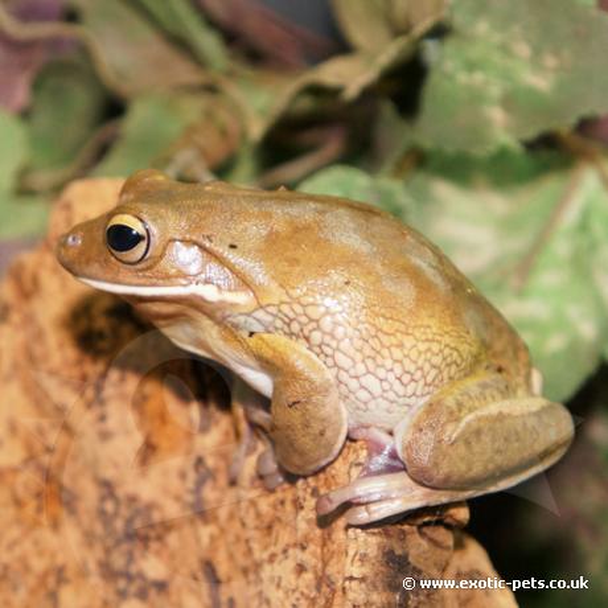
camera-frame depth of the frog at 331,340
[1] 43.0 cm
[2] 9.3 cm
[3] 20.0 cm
3
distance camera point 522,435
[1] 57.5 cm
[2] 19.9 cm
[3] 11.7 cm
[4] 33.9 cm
2
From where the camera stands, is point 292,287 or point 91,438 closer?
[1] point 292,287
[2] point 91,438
1
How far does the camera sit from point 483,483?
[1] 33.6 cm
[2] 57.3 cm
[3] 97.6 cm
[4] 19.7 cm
4
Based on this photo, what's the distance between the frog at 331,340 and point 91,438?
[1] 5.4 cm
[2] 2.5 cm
1
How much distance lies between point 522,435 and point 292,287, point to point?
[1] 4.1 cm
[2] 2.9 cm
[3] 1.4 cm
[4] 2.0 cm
1
